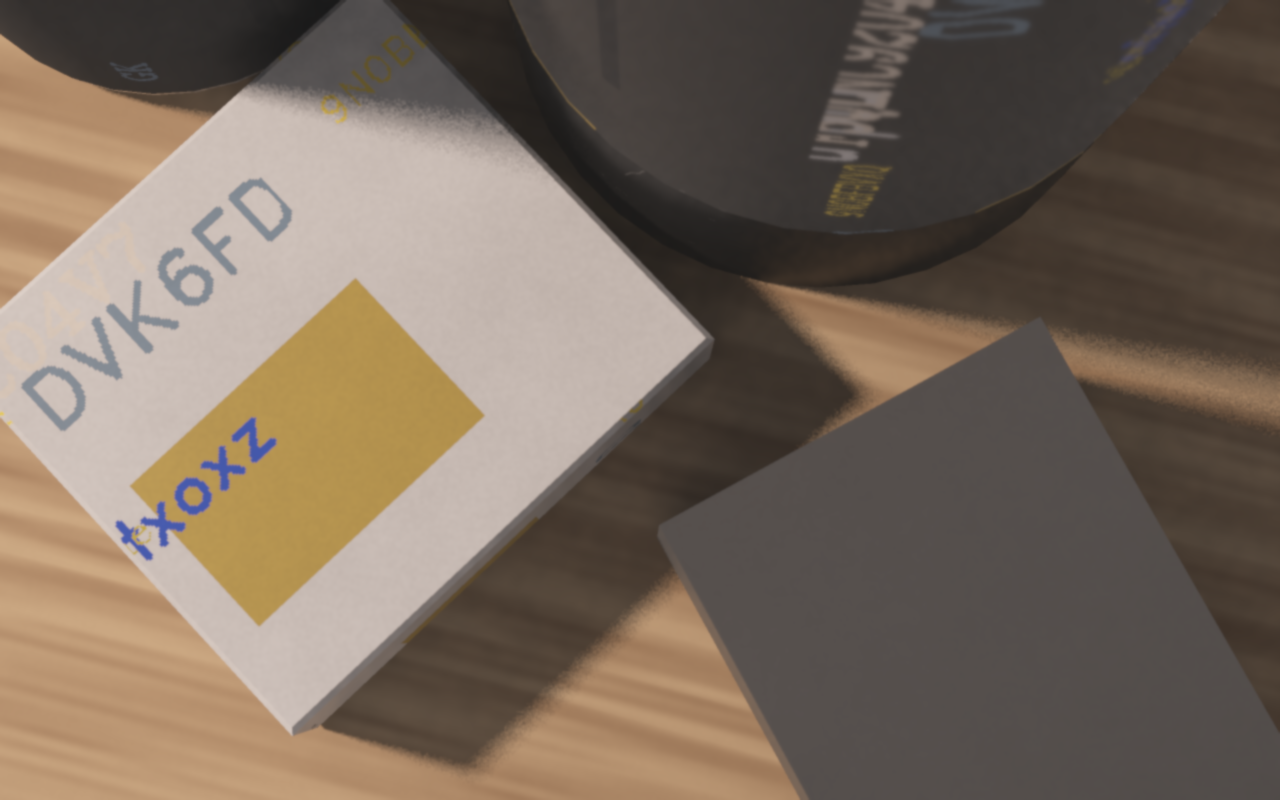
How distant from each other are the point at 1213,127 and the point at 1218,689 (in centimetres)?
8.7

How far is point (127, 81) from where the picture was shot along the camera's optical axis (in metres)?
0.275

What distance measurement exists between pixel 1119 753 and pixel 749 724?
56 millimetres

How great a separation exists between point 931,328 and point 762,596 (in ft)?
0.194

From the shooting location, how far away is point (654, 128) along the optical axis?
220 mm

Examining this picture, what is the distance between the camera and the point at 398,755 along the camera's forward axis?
0.276 metres

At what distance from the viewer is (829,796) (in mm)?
238

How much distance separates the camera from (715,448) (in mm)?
280

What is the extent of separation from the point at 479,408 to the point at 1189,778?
3.86 inches

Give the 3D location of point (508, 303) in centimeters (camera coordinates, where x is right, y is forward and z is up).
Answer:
(-1.7, 26.1, 1.2)

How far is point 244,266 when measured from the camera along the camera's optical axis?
10.29 inches

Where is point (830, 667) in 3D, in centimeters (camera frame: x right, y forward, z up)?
(2.3, 24.0, -3.2)

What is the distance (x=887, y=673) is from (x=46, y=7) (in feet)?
0.420

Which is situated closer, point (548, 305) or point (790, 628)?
point (790, 628)

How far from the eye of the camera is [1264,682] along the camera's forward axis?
0.908ft

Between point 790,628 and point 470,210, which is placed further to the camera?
point 470,210

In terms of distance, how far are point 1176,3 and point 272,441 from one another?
135 millimetres

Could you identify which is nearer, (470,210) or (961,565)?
(961,565)

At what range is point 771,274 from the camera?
27.6 centimetres

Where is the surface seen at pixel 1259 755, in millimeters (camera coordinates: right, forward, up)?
(73, 239, -42)

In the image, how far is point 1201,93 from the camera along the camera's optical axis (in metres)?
0.286
